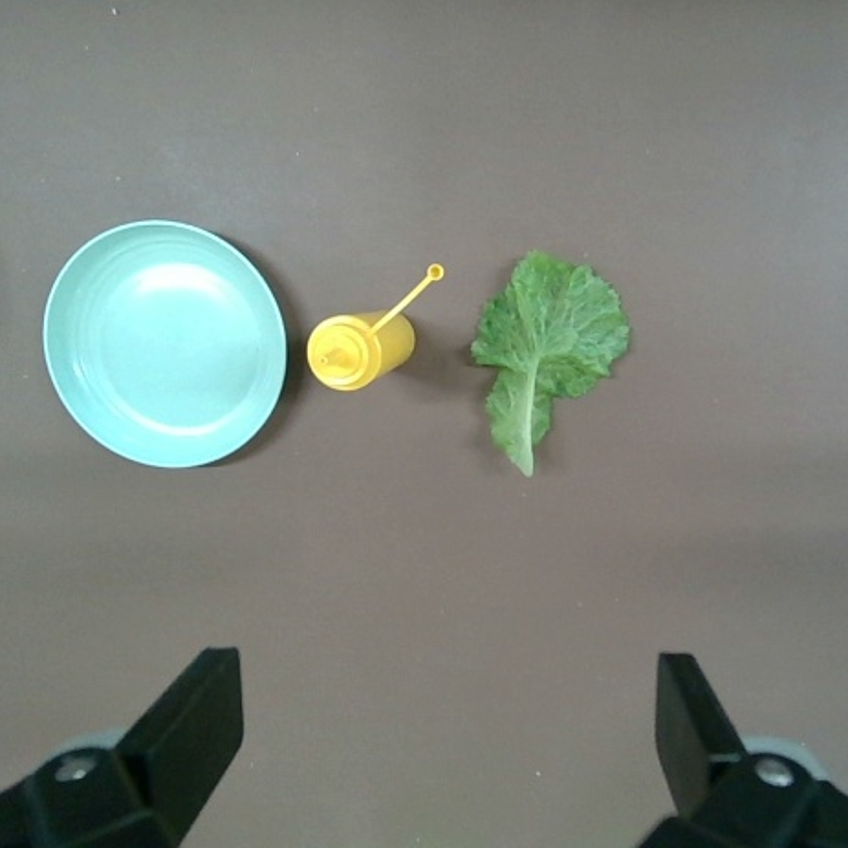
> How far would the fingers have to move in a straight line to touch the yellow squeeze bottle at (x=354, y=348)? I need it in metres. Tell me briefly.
0.297 m.
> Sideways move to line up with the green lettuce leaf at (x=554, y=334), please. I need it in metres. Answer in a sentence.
I'd say 0.055 m to the right.
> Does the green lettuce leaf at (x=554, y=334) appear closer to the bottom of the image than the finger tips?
No.
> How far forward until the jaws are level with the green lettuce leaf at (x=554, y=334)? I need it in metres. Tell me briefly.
Around 0.407 m forward.
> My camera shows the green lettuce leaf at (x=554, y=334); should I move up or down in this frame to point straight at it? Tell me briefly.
Up, toward the green lettuce leaf at (x=554, y=334).
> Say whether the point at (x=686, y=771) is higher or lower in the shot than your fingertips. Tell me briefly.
The point at (x=686, y=771) is lower in the shot.
